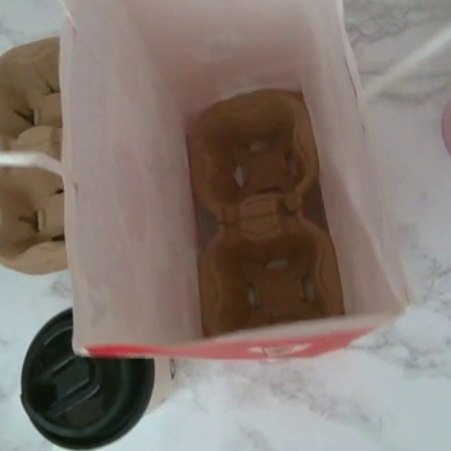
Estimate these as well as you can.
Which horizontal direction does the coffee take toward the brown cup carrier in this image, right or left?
right
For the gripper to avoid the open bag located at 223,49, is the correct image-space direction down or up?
down
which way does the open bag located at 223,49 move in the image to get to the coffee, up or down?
down
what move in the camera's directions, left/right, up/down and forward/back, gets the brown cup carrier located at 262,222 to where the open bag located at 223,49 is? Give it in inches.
left 1.2, up 5.0, back 1.2
